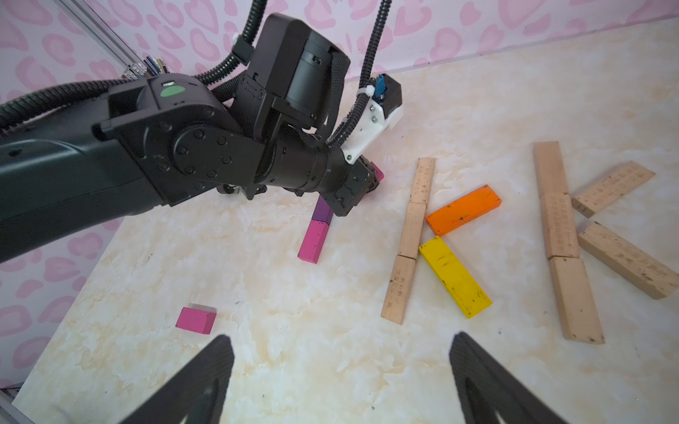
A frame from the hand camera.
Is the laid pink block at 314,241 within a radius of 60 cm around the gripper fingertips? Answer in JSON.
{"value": true}

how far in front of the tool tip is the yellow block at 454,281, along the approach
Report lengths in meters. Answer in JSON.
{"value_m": 0.153}

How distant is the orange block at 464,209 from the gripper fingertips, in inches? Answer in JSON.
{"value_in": 11.0}

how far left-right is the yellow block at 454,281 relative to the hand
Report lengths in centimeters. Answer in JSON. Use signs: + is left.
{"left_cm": -13.6}

